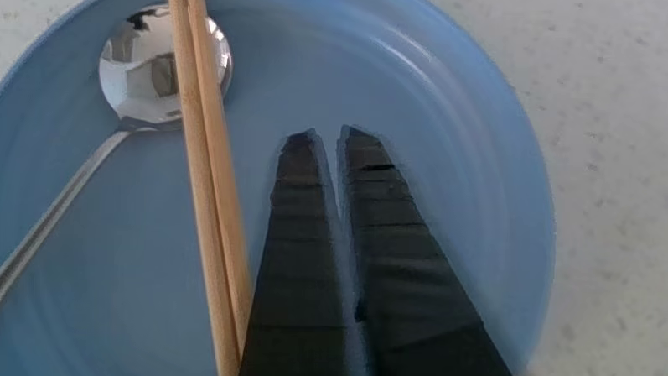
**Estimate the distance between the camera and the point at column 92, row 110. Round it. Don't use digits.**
Twenty-two centimetres.

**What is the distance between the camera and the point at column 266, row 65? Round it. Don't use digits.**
Twenty-three centimetres.

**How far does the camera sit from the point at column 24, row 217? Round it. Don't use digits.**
Twenty centimetres.

